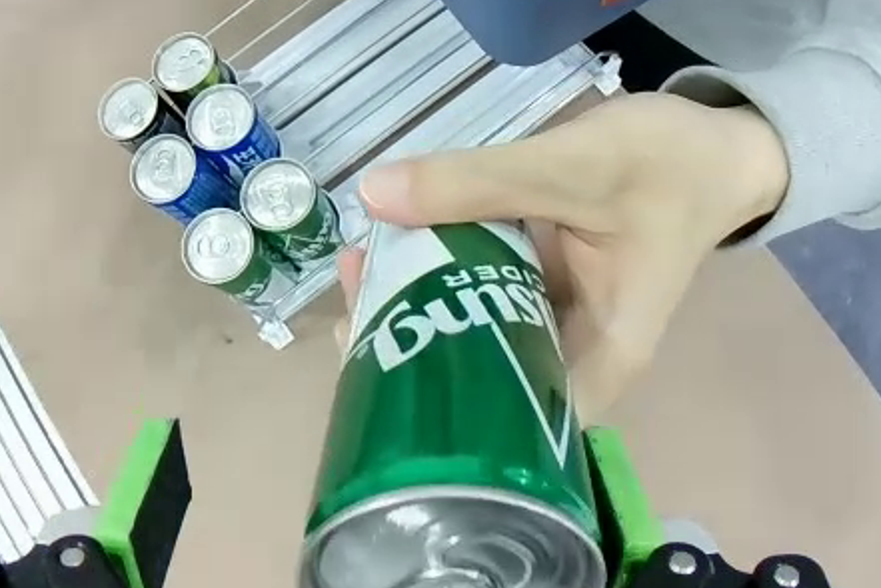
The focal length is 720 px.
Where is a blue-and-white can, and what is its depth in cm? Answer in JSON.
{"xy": [228, 127], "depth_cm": 49.6}
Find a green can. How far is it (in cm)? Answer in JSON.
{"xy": [222, 253], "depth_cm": 47.4}
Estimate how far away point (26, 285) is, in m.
0.648
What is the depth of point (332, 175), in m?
0.621
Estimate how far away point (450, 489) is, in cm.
10.3
